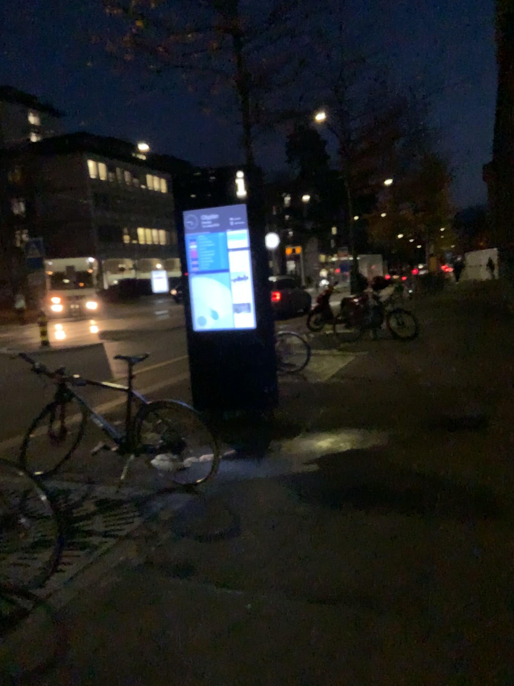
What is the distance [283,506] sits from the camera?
12.0 feet

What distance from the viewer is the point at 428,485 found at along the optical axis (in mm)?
3898

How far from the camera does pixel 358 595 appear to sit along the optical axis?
262 centimetres

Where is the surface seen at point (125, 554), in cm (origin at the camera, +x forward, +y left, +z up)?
(312, 71, -119)

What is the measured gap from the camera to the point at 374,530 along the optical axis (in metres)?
3.26

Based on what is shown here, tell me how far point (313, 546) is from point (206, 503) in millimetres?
910

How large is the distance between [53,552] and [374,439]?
2.80 m

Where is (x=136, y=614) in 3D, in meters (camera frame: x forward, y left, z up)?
(2.56, 0.53, -1.24)

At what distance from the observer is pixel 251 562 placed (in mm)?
2963

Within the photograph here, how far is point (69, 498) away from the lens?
3908mm

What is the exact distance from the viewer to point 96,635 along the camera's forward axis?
243 cm

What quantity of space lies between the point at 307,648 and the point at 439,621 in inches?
22.6

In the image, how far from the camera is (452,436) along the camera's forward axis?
4.88 m

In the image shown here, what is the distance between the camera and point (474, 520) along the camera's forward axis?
3342mm

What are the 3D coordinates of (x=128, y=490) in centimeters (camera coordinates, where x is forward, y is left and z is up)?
(403, 89, -109)
